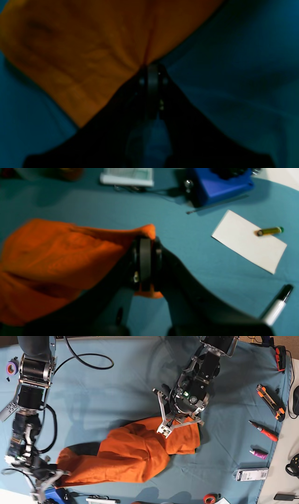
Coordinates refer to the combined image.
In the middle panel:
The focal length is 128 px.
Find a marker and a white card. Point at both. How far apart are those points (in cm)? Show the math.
Marker: at (277, 305), depth ~ 22.9 cm
White card: at (248, 240), depth ~ 26.9 cm
Offset in the image plane ~ 12.5 cm
Depth offset = 26.9 - 22.9 = 4.0 cm
Straight-line distance = sqrt(offset in the image plane**2 + depth offset**2) = sqrt(12.5**2 + 4.0**2) = 13.1 cm
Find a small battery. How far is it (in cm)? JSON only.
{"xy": [268, 231], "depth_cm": 26.1}
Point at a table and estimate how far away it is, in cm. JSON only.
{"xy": [198, 261], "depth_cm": 26.1}
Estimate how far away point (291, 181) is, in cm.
30.0
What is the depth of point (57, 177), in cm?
30.1
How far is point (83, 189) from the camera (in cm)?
29.3
